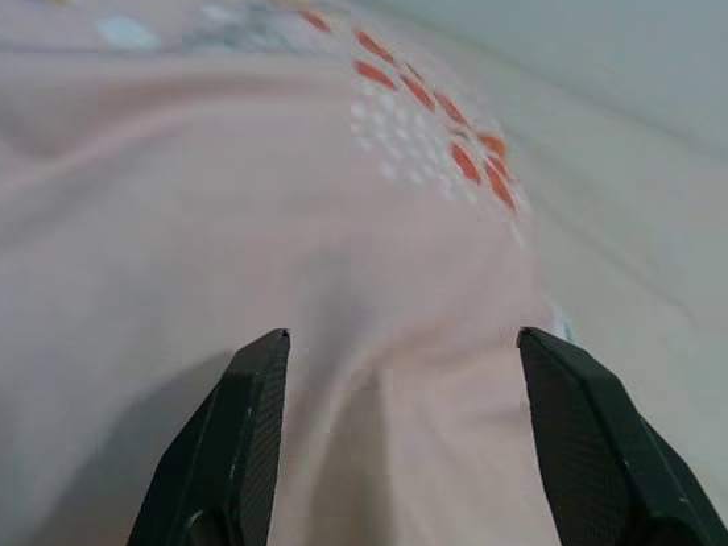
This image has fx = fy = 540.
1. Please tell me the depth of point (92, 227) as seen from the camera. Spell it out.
Five inches
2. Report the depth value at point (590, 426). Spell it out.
Three inches
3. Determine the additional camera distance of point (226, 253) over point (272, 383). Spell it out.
Two inches
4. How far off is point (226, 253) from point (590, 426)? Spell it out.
Four inches
